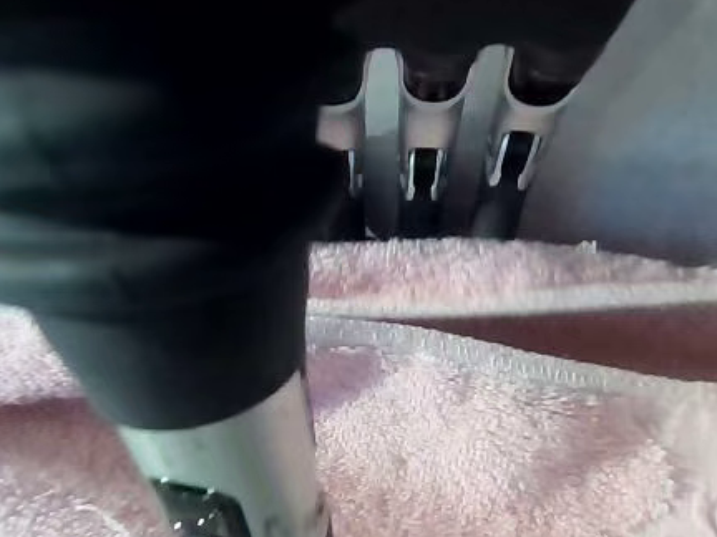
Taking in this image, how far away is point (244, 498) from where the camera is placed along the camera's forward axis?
2.72 inches

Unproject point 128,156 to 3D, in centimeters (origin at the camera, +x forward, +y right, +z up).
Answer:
(4.2, -1.9, 0.9)

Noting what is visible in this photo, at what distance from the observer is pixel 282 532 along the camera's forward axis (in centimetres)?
7.4

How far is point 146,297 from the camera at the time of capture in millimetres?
50

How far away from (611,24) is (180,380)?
6.3cm

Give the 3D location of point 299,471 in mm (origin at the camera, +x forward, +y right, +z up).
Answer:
(73, -9, -31)

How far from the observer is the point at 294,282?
0.059 meters

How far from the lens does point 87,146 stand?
0.135 feet

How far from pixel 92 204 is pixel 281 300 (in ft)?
0.071

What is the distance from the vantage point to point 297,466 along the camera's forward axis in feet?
0.236

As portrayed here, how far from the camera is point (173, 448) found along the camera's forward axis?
2.50 inches

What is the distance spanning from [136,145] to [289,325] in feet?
0.091

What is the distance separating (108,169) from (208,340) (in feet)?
0.069

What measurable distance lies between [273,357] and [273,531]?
0.105 feet

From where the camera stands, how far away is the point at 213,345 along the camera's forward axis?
2.20 inches

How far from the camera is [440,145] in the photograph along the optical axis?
0.383 ft

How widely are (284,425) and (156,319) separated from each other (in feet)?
0.082

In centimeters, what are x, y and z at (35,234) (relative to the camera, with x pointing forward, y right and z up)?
(4.7, -3.0, 0.3)
